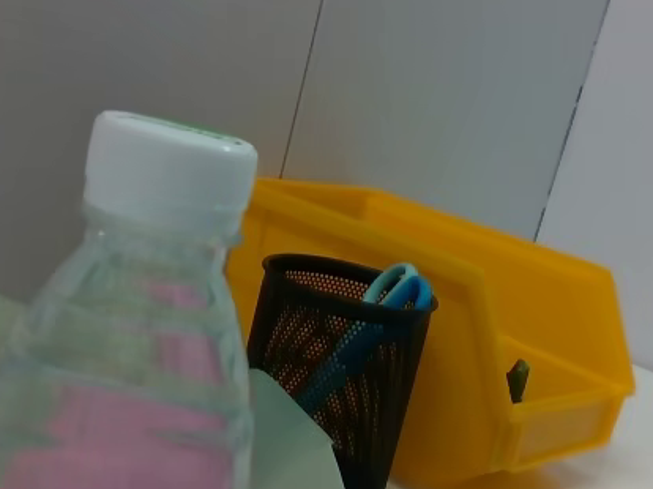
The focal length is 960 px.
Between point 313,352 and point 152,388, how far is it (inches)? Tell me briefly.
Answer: Straight-line distance, point 152,388 to point 313,352: 9.6 inches.
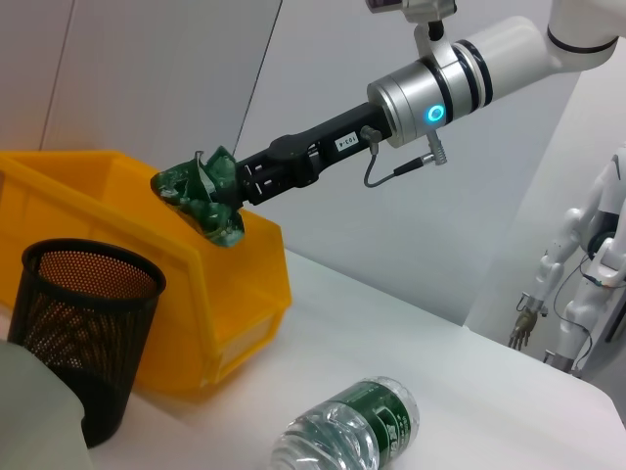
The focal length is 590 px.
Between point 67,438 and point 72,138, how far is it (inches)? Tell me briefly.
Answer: Straight-line distance, point 72,138 to point 67,438: 12.0 inches.
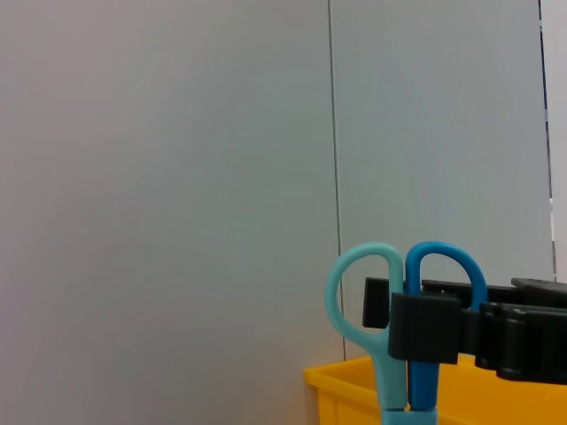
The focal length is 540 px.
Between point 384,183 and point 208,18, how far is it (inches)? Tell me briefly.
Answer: Straight-line distance, point 208,18 to point 384,183: 9.1 inches.
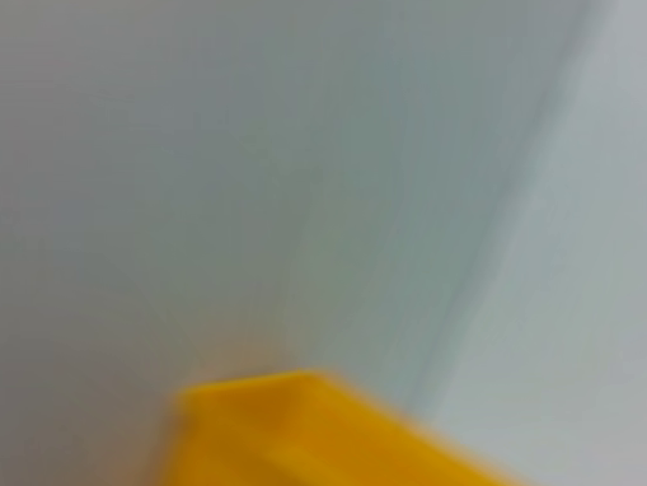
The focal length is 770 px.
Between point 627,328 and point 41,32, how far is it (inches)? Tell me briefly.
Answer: Straight-line distance, point 41,32 to point 627,328: 25.5 inches.
